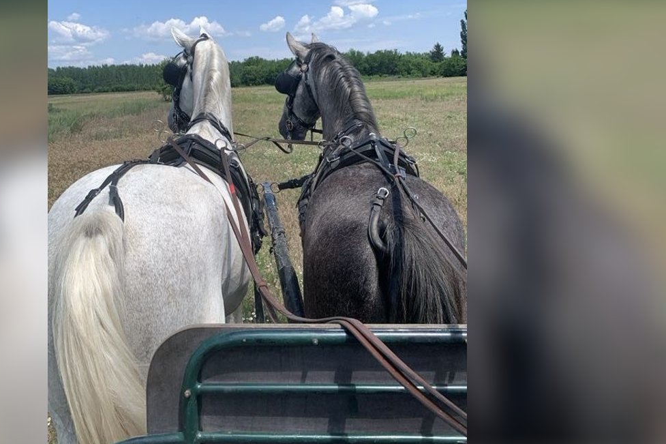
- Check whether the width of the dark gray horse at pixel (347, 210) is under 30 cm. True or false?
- false
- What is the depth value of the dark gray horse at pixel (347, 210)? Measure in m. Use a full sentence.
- From where the picture was taken, the dark gray horse at pixel (347, 210) is about 3.493 m away.
